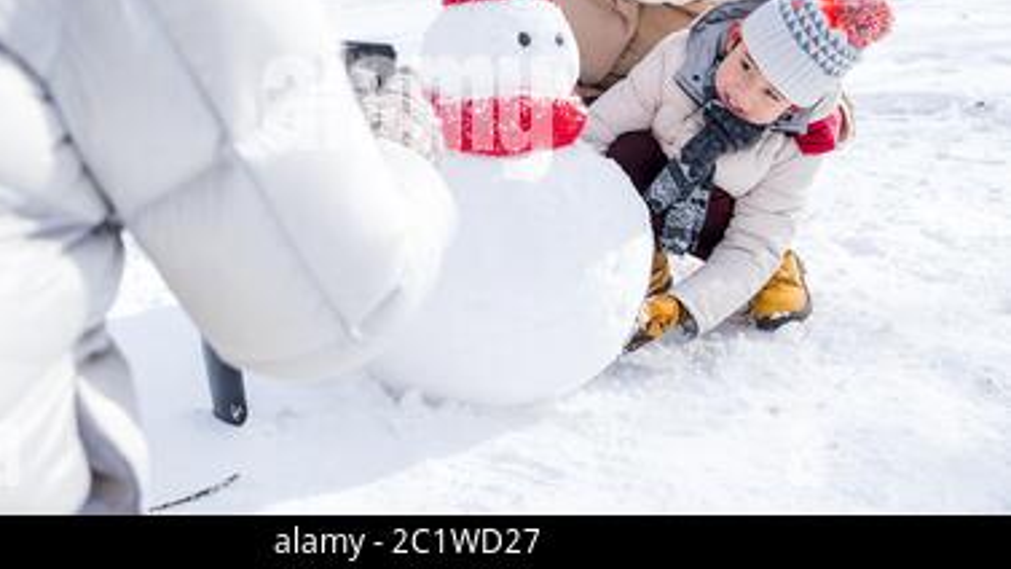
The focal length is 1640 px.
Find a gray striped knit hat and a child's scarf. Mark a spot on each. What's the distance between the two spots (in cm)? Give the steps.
Gray striped knit hat: at (813, 38), depth ≈ 293.4 cm
Child's scarf: at (695, 175), depth ≈ 311.1 cm
Difference across the image ≈ 30.8 cm
Depth difference = 311.1 - 293.4 = 17.7 cm
Distance = sqrt(difference across the image^2 + depth difference^2) = sqrt(30.8^2 + 17.7^2) = 35.5 cm
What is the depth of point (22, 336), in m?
1.845
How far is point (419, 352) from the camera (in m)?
2.749
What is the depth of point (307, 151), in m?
1.871
